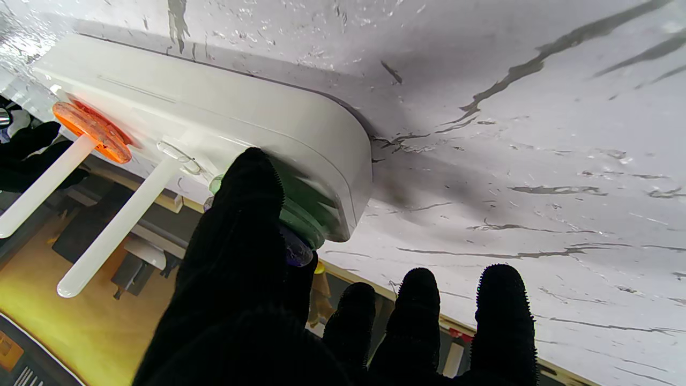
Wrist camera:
By how much does the camera's distance to the spot at pixel <35, 57> exceed its distance to the spot at pixel <170, 134>, in millimetres? Answer: 120
By how much does the camera's distance to the spot at pixel <610, 329> exceed its distance to the spot at pixel <304, 42>, in millimetres? Answer: 75
By how much does the camera's distance to the spot at pixel <22, 214> exceed its distance to the spot at pixel <647, 240>, in millimetres? Answer: 71
Give the depth of the spot at pixel <270, 40> relative to the camera. Use millimetres. Answer: 106
